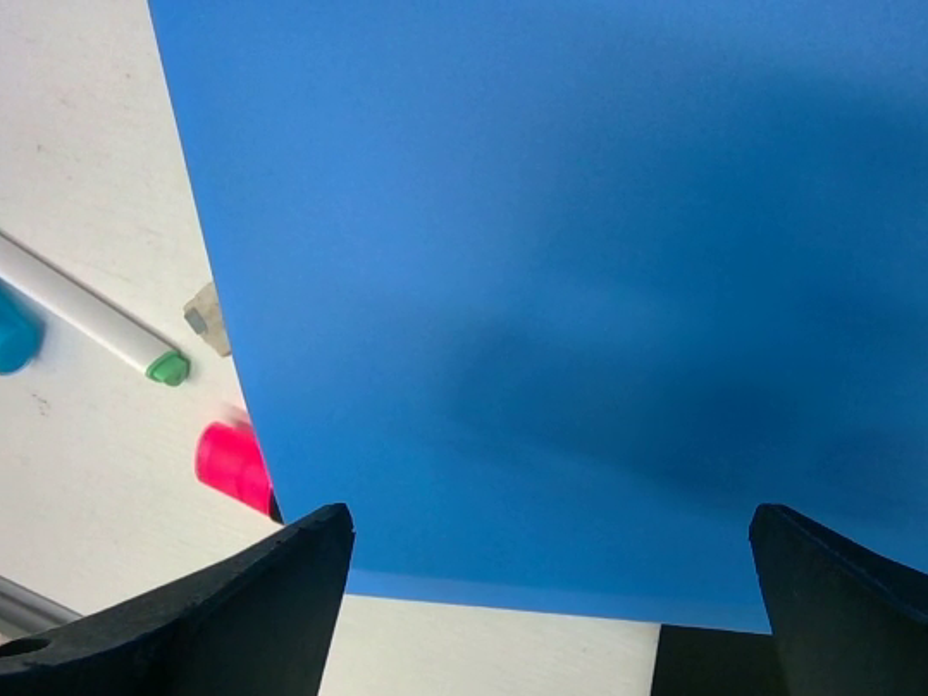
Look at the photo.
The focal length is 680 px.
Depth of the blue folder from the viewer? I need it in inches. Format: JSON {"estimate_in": 6.4}
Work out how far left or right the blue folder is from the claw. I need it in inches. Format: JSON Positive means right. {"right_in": 0.4}
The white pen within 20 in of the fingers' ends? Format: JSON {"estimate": true}
